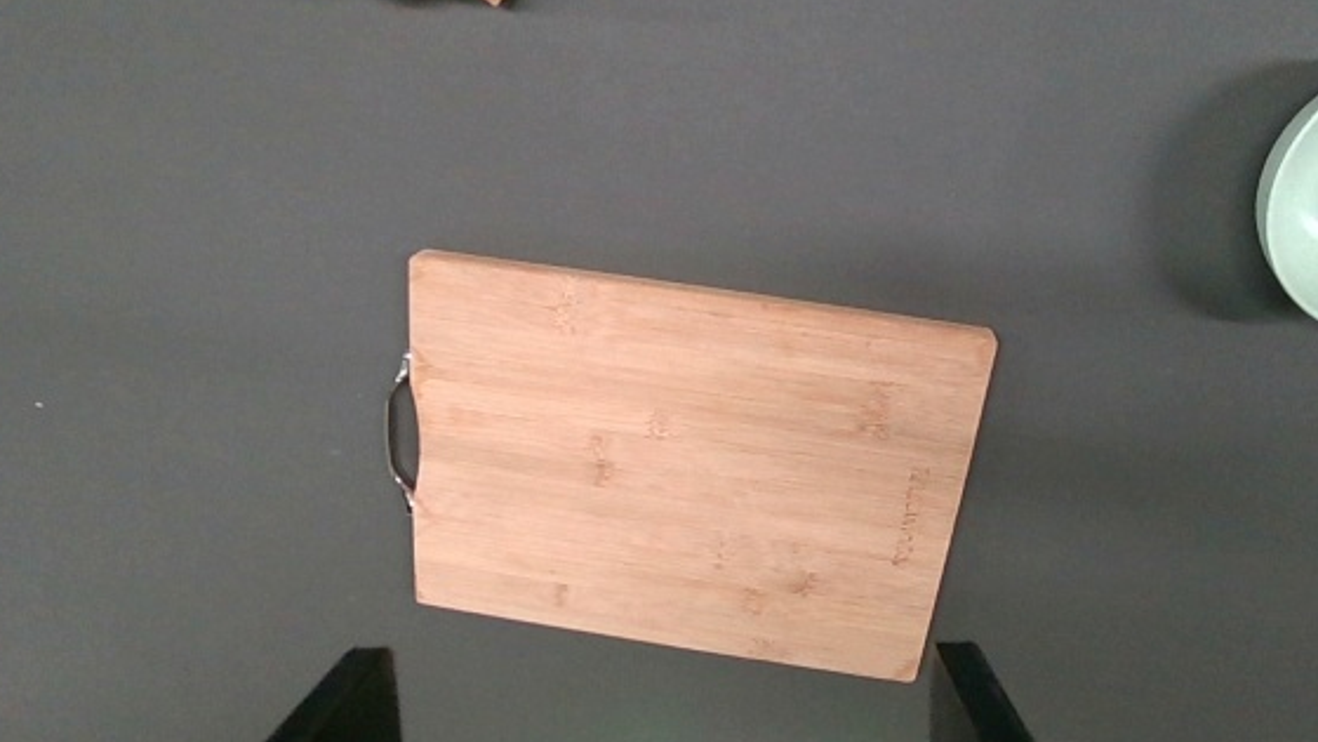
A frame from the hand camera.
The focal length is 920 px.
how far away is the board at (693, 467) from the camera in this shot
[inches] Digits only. 21.3
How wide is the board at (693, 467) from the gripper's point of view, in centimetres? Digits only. 32.8
